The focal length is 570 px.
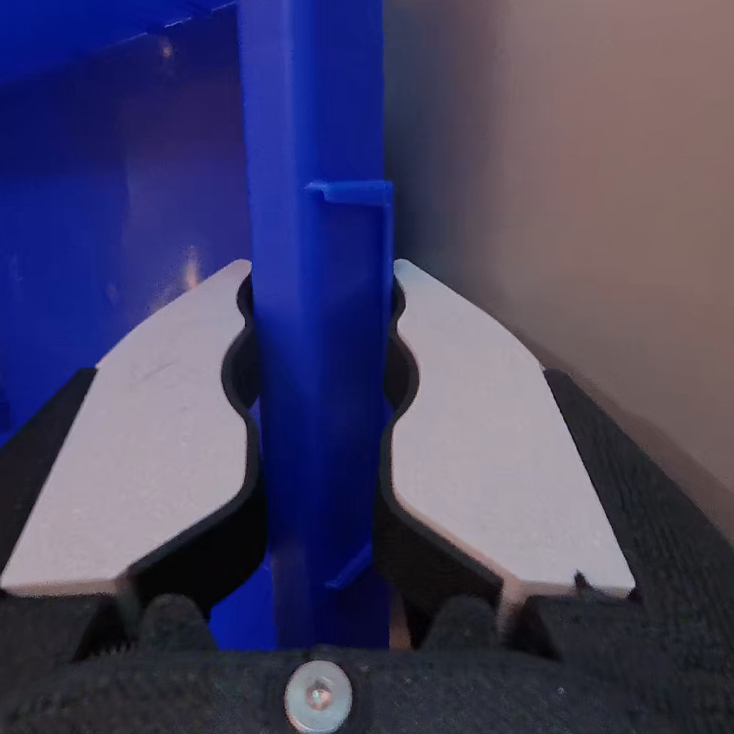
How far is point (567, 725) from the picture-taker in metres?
0.05

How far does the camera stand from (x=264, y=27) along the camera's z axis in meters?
0.09

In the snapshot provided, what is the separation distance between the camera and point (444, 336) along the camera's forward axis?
4.08 inches

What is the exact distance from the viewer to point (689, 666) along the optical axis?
0.06 meters

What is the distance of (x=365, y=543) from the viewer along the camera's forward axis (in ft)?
0.43

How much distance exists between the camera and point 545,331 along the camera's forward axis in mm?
129

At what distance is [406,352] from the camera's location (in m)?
0.10

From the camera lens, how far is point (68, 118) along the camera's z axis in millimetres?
207

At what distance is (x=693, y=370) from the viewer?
11.5cm
